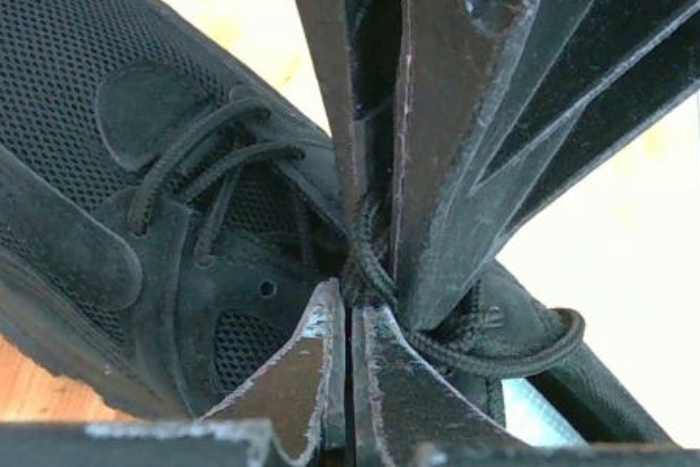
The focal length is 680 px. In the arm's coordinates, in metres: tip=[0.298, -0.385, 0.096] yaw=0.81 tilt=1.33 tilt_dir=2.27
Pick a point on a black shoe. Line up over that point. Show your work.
Black shoe: at (109, 175)
Spot straight below the gripper: (351, 298)
Gap right in the image: about -0.053 m
Gap up in the image: about 0.025 m
Image right, in the arm's axes = (cos(yaw), sin(yaw)) = (cos(0.81), sin(0.81)) = (0.689, 0.724)
Image up, in the arm's axes = (-sin(yaw), cos(yaw)) = (-0.724, 0.689)
Move = gap right * image right + gap up * image up = -0.053 * (0.689, 0.724) + 0.025 * (-0.724, 0.689) = (-0.055, -0.021) m
New position = tip + move = (0.298, -0.385) + (-0.055, -0.021) = (0.243, -0.406) m
Length of the move = sqrt((-0.055)^2 + (-0.021)^2) = 0.059 m
Lined up before moving (within 0.02 m)? 0.059 >= 0.02, so no
